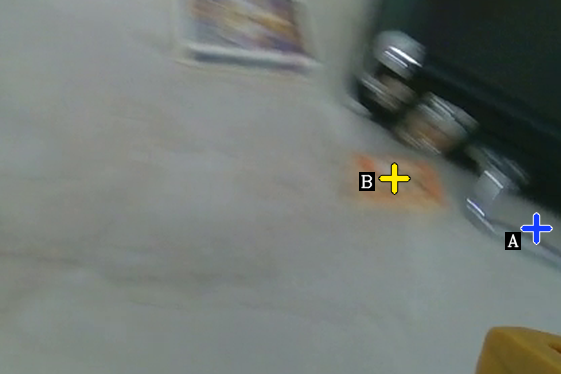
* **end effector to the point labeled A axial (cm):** 22.3
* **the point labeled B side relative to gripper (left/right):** right
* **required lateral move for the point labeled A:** right
